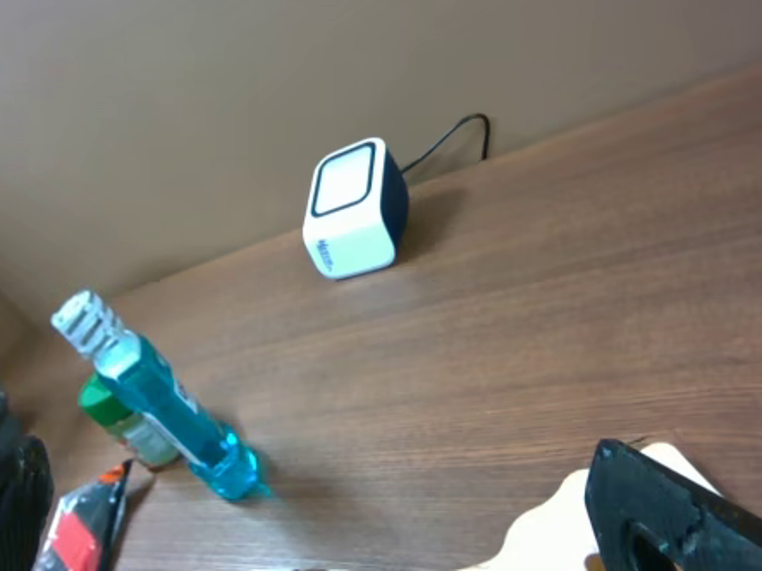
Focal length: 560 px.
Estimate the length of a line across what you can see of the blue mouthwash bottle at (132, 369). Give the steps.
Physical size: about 17.7 cm
Opposite edges: (65, 302), (254, 490)
Size in the image = sqrt((254 - 65)^2 + (490 - 302)^2) = 267 px
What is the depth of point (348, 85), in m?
0.611
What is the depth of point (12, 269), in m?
1.010
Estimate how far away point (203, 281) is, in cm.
76.6
